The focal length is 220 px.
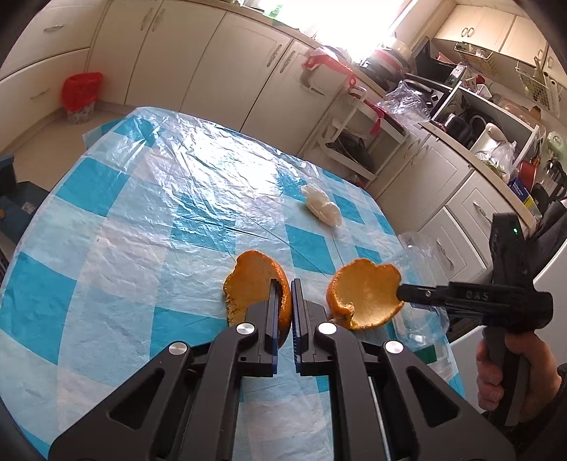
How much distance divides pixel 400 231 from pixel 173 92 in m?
1.313

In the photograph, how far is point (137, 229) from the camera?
13.4 centimetres

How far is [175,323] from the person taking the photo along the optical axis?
0.358 ft

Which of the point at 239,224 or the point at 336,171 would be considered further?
the point at 336,171

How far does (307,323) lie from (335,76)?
3.475ft

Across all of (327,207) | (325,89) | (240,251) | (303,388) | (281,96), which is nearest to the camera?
(303,388)

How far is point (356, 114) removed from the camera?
94.5cm

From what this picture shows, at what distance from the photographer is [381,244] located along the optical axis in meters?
0.324

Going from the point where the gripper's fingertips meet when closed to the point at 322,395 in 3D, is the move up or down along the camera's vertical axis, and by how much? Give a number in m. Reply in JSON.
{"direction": "down", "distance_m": 0.079}

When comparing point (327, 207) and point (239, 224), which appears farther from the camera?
point (327, 207)

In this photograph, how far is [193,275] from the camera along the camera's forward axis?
13.8 centimetres

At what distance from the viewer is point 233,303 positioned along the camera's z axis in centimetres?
13.2

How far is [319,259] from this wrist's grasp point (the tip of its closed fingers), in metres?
0.097

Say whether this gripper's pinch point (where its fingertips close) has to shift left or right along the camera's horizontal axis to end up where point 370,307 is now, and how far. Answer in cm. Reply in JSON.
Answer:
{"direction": "right", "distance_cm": 7.8}

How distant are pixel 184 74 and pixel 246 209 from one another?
1060 millimetres

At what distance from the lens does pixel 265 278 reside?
0.403ft

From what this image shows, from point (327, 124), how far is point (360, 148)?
0.721 ft

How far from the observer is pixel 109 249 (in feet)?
0.364

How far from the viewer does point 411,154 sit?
90.4 cm

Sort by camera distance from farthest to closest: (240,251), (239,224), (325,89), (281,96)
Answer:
(281,96) > (325,89) > (239,224) > (240,251)

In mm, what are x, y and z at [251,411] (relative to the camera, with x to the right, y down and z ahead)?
(-17, 103, 92)

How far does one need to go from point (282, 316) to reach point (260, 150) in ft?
0.918

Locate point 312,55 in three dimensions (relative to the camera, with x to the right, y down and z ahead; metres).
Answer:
(0.142, -0.819, 0.771)

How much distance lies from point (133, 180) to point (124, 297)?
10.8cm

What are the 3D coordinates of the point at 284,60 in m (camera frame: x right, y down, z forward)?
(0.013, -0.823, 0.826)

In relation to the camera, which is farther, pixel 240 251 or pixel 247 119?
pixel 247 119

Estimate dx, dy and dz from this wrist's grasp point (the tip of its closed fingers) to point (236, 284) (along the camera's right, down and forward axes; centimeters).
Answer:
(-2.9, 0.0, 0.5)
